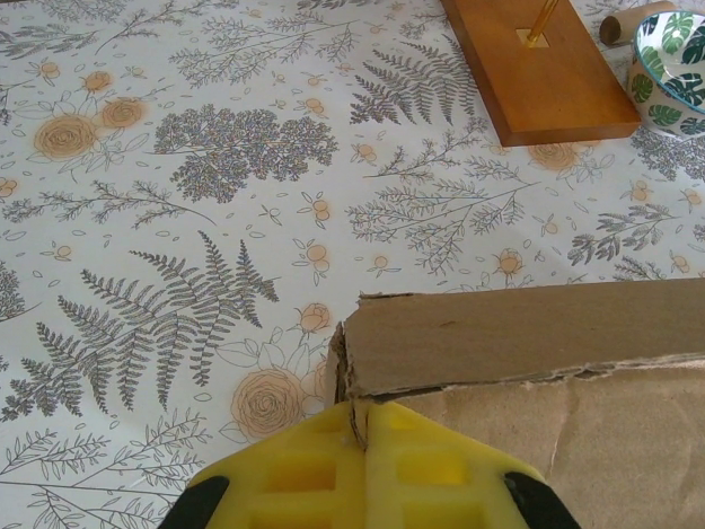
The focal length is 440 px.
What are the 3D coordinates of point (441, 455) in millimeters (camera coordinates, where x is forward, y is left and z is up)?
(70, -14, -31)

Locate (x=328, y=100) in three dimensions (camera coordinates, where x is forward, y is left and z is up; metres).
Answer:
(0.351, 0.019, 0.131)

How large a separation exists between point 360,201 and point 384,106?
0.096 meters

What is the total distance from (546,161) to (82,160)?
1.128 feet

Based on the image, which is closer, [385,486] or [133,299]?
[385,486]

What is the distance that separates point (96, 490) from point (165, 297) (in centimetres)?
10.6

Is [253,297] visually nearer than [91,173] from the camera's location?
Yes

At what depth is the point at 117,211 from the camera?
0.289 metres

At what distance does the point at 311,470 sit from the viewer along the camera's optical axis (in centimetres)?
7.3

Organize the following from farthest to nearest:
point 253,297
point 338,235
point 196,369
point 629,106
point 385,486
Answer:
1. point 629,106
2. point 338,235
3. point 253,297
4. point 196,369
5. point 385,486

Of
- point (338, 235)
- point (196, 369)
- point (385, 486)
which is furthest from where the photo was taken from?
point (338, 235)

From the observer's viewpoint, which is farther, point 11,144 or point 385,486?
point 11,144

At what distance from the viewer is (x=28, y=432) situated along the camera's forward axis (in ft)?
0.749

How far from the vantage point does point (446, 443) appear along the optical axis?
72mm

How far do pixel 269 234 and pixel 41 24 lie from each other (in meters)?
0.270

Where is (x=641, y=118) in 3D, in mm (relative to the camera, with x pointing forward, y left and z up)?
(354, -237, 120)

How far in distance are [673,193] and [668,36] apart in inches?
5.62

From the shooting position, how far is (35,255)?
27.0 centimetres

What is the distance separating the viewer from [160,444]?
23.2 centimetres

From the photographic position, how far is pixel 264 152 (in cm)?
32.2

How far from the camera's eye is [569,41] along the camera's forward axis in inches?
15.36

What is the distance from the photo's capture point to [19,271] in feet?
0.869

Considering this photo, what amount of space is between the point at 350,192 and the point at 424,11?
22.5cm
